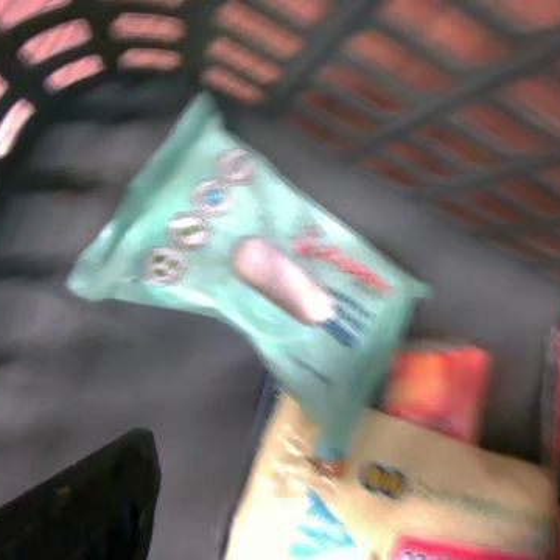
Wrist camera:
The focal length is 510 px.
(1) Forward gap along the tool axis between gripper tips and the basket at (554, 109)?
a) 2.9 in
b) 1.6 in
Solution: a) 2.9 in
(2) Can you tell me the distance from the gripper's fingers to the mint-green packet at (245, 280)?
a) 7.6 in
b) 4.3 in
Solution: b) 4.3 in
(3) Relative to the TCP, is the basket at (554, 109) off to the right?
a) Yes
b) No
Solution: a) Yes
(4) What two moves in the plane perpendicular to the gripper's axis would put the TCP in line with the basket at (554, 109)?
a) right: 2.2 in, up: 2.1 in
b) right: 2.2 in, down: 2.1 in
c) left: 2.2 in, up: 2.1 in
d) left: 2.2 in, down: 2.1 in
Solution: a) right: 2.2 in, up: 2.1 in
